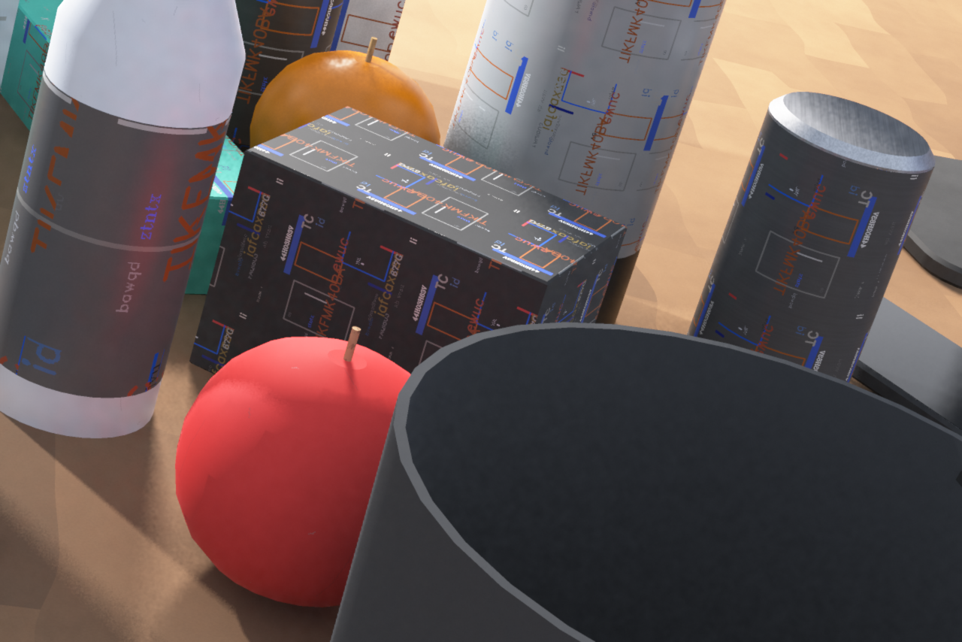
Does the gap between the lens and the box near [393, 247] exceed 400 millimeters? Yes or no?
yes
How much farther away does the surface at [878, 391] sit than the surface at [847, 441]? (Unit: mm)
304
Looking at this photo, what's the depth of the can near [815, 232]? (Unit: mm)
861
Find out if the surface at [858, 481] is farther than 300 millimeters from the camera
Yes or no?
yes
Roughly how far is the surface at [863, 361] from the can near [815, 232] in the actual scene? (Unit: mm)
131
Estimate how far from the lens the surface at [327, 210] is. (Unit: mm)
777
